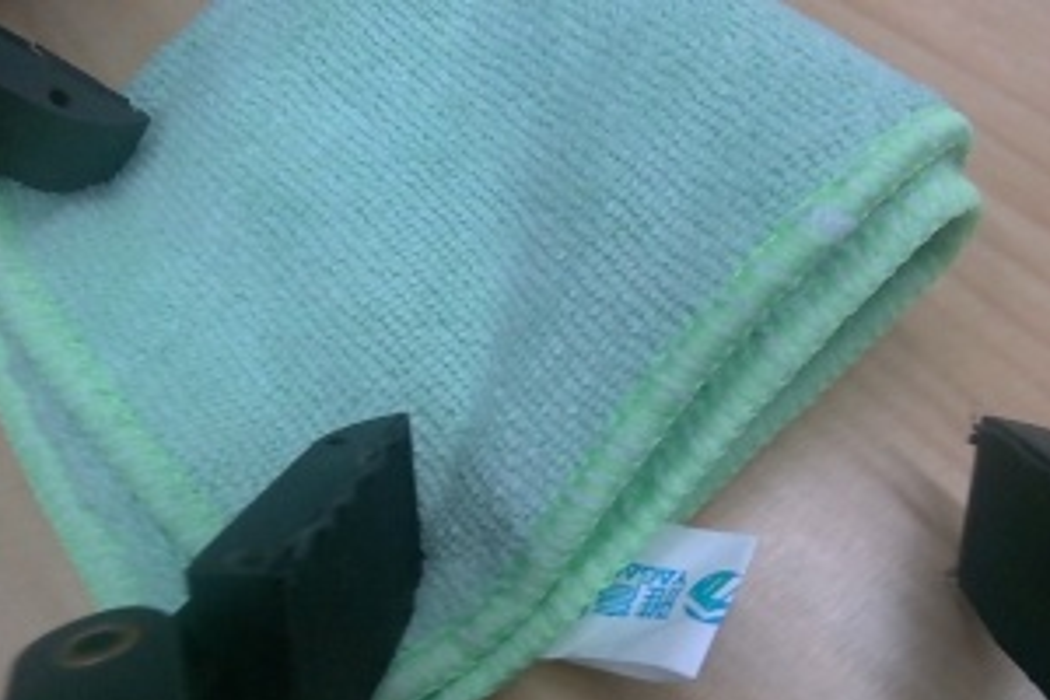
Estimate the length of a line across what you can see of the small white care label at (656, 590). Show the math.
Real size: about 1.9 cm
Edge pixels: (619, 670), (685, 531)
Size in the image = sqrt((685 - 619)^2 + (670 - 531)^2) = 154 px
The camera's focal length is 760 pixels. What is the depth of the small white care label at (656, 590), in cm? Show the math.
Distance from the camera = focal length * real size / size in the image = 760 * 1.9 / 154 = 9.4 cm
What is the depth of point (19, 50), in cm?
11.0
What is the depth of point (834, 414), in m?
0.115
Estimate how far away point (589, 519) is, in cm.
8.4
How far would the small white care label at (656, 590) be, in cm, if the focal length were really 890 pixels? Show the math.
Distance from the camera = focal length * real size / size in the image = 890 * 1.9 / 154 = 11.0 cm
